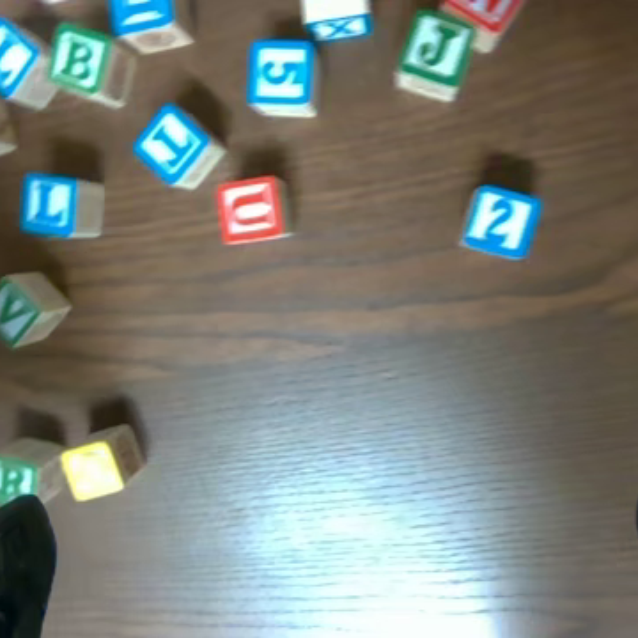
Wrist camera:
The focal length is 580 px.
Prompt: Judging by the camera image, is 'the gripper is not to the right of the green block seen at (80, 45)' false or true?
Response: False

Prompt: If this image is rotated 90 degrees clockwise, would the green block seen at (80, 45) end up below or above the gripper?
Response: Above

